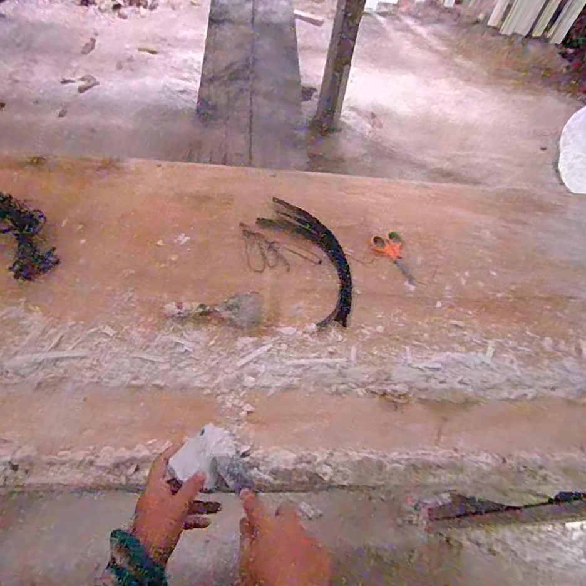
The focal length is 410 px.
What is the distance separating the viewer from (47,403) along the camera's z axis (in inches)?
21.74

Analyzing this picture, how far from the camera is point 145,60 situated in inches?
85.48

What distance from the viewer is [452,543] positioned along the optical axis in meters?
1.162

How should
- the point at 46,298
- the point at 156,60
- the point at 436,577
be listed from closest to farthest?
1. the point at 46,298
2. the point at 436,577
3. the point at 156,60

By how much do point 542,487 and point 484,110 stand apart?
93.87 inches

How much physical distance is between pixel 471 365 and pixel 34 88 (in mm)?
2291

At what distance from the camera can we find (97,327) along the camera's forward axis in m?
0.619

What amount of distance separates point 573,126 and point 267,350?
95.87 inches

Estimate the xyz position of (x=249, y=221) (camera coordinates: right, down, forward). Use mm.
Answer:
(-81, -133, 773)

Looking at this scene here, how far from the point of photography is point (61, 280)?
0.658 metres

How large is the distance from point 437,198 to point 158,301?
23.35 inches

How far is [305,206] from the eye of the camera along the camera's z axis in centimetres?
81.0

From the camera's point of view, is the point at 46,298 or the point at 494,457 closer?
the point at 494,457

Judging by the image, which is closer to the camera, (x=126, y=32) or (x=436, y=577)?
(x=436, y=577)

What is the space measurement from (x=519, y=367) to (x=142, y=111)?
6.625 ft

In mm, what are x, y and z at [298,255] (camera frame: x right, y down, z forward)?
(10, -67, 740)

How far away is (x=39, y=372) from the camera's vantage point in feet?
1.880

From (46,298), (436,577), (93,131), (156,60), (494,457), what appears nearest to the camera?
(494,457)

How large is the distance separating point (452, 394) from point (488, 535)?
0.838m

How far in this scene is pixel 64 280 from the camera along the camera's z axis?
65.8cm

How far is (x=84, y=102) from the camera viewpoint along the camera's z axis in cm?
201.0

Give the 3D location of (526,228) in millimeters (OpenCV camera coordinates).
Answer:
(472, -130, 837)

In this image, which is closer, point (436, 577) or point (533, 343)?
point (533, 343)
